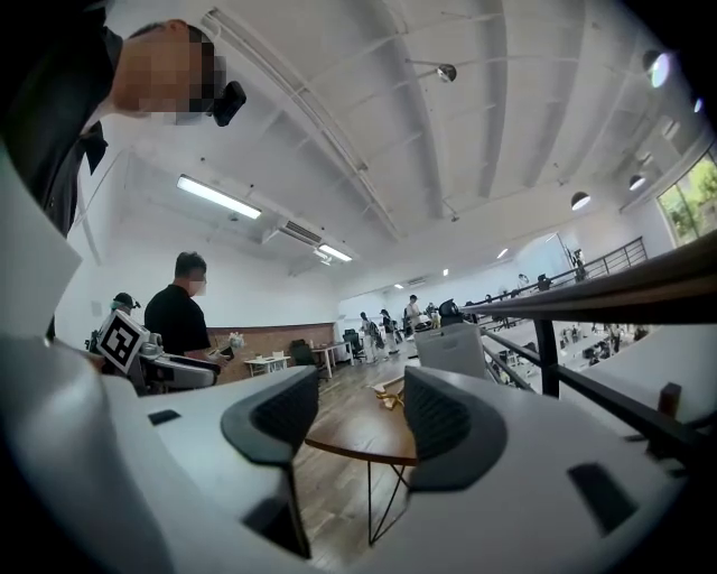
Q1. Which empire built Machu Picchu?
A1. The Inca Empire built Machu Picchu.

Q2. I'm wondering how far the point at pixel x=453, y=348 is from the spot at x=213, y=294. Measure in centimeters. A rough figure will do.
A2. 365 centimetres

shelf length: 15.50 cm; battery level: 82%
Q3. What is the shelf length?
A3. The shelf length is 15.50 cm.

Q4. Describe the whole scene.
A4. A gripper with two dark, textured jaws is in the foreground, with a small brown table just beyond them. A person with a blurred face leans in at the upper left, and another in a black top stands at the left. Behind them is a bright room with a wooden floor, a white ceiling, more people in the distance and a dark railing on the right.

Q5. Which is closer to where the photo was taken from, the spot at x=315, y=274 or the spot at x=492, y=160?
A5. The spot at x=492, y=160

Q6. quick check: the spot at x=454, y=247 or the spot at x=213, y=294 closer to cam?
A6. The spot at x=213, y=294

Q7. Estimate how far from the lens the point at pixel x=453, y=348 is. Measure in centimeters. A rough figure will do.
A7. 52 centimetres

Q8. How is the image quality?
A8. The image is bright but a little soft, with strong fisheye distortion and dark corners.

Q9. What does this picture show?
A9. It is a fisheye view from a gripper with two dark jaws, looking across a large white room with people, tables and a railing.

